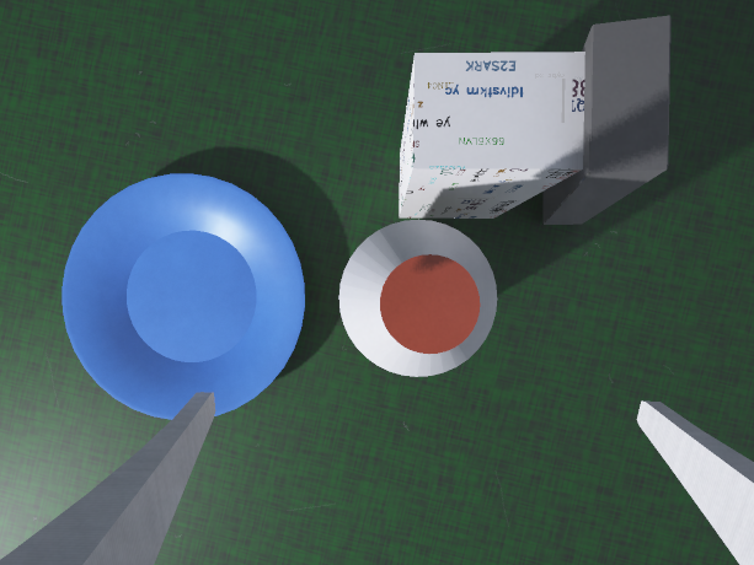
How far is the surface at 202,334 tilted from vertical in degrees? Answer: 90 deg
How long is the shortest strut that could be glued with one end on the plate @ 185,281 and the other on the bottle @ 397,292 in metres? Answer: 0.029 m
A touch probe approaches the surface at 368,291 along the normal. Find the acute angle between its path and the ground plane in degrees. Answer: 31 deg
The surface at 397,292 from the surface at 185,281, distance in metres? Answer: 0.201 m
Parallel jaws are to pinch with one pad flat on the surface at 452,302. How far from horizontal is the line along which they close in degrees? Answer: 90 deg
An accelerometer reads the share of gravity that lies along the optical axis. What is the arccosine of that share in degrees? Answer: 1 deg
